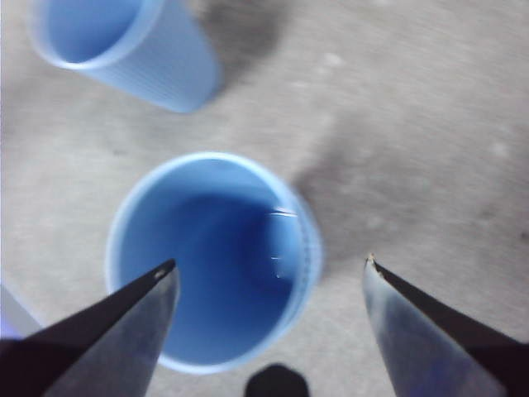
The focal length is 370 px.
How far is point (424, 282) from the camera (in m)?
0.23
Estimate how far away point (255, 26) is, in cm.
29.5
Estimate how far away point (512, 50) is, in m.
0.24
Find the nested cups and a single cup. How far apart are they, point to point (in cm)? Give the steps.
Nested cups: pixel (206, 249), depth ≈ 20.6 cm
Single cup: pixel (124, 50), depth ≈ 19.9 cm
Difference across the image ≈ 11.4 cm
Depth difference = 20.6 - 19.9 = 0.7 cm
Total distance = √(difference across the image² + depth difference²) = √(11.4² + 0.7²) = 11.4 cm
